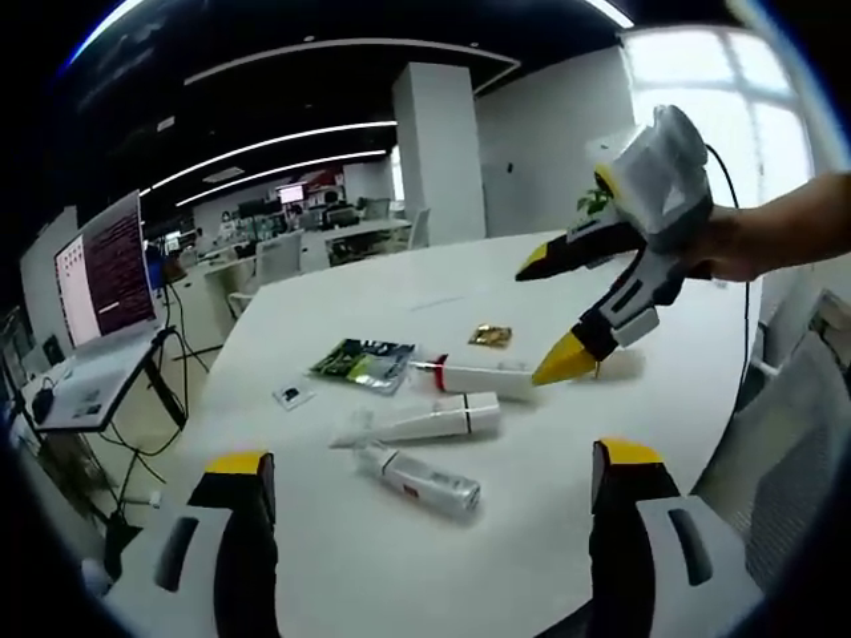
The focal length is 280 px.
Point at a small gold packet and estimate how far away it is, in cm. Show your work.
Location: (489, 335)
Endpoints: (472, 333), (510, 338)
Size in the image = √((510 − 472)² + (338 − 333)²) = 38 px
Actual size ≈ 6.6 cm
Distance from the camera = focal length × actual size / size in the image = 280 × 6.6 / 38 = 48.6 cm
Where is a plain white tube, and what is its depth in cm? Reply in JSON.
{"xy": [426, 422], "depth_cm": 28.0}
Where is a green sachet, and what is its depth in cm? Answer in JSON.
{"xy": [362, 362], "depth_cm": 42.5}
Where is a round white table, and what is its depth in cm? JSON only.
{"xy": [559, 532], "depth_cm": 16.4}
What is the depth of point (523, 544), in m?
0.163
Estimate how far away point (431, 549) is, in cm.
17.0
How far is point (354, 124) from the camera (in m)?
4.223
